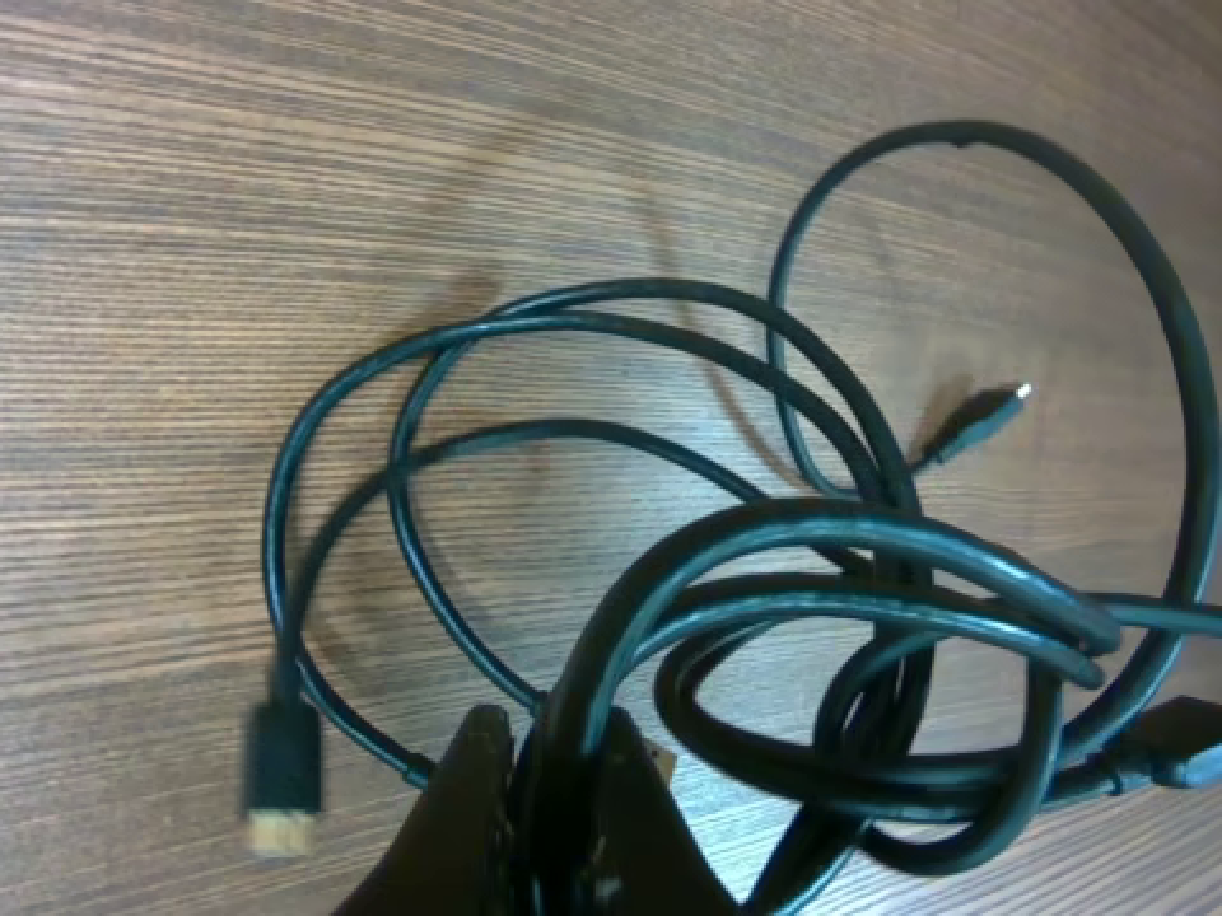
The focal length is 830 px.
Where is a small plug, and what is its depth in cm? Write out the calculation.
Position in the image: (286, 734)
Endpoints: (282, 703), (282, 856)
Size in the image = 856 - 703 = 153 px
Real size ≈ 4.3 cm
Distance from the camera = focal length · real size / size in the image = 830 · 4.3 / 153 = 23.3 cm
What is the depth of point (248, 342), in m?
0.209
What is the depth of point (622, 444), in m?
0.265
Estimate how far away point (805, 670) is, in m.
0.322
